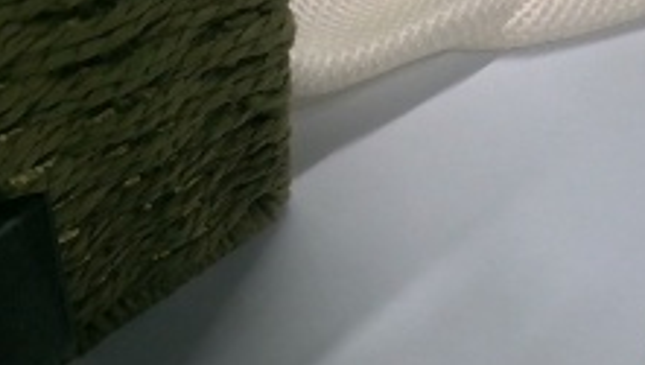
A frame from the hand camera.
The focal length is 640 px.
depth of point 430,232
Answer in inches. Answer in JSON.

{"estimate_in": 6}

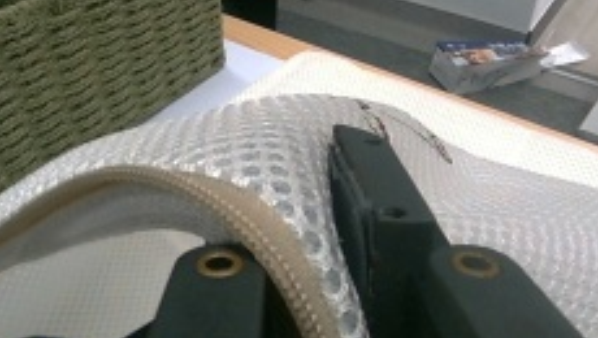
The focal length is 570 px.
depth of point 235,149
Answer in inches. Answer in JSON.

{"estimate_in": 4}

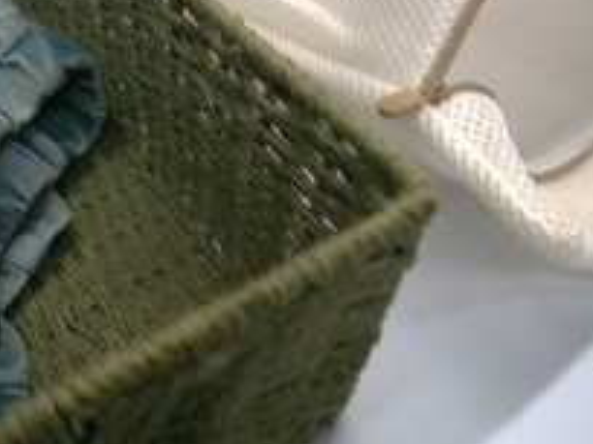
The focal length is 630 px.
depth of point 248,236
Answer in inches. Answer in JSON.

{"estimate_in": 9}

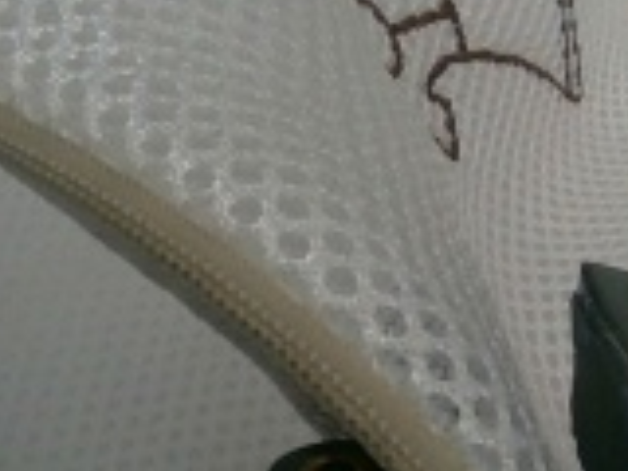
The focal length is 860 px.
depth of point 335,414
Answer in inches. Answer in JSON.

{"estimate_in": 3}

